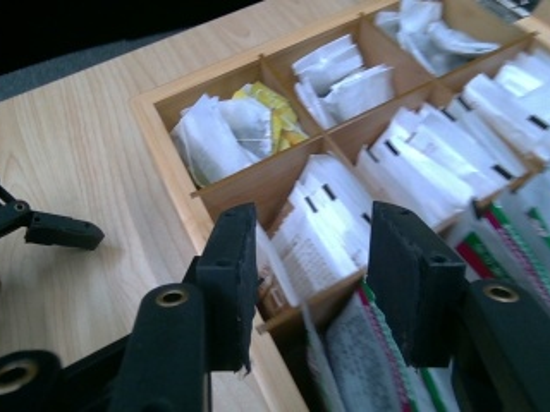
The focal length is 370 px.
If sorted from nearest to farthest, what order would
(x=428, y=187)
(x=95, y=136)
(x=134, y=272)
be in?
(x=428, y=187) → (x=134, y=272) → (x=95, y=136)

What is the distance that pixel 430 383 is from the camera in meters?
0.119

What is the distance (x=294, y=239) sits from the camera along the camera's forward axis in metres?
0.188

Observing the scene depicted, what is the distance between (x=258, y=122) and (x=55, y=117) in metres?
0.211

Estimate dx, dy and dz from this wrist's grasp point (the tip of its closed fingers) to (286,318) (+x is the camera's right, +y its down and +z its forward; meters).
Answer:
(-0.007, 0.036, 0.030)

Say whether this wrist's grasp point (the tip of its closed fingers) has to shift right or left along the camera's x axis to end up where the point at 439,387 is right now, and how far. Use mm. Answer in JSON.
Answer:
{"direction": "right", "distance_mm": 40}

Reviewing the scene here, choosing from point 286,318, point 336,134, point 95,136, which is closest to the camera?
point 286,318

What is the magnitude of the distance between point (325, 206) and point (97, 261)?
0.521 feet

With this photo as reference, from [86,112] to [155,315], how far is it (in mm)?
304

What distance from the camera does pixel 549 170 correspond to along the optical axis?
15.2cm

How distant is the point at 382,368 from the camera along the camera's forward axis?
135 mm

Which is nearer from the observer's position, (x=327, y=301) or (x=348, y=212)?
(x=327, y=301)

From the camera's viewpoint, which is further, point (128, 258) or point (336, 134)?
point (128, 258)

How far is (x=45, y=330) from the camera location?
0.744 feet

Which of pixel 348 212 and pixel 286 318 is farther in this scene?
pixel 348 212

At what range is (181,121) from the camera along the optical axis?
208mm

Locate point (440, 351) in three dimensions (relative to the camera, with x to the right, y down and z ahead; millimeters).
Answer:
(34, 29, 75)

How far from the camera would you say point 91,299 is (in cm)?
23.3

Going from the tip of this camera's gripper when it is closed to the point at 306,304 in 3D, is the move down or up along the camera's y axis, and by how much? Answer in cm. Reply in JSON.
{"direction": "down", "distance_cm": 3.2}

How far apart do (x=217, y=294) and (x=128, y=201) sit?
21.8 cm

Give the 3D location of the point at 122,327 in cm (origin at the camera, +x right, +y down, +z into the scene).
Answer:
(-9.0, 7.2, 22.2)

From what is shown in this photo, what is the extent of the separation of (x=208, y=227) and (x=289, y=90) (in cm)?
9.1

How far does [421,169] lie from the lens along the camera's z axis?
172 mm

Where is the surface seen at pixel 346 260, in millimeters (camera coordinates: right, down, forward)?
(32, 24, 168)

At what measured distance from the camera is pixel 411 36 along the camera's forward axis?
0.743 ft

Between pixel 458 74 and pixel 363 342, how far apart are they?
0.150m

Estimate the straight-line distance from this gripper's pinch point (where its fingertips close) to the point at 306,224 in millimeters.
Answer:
71
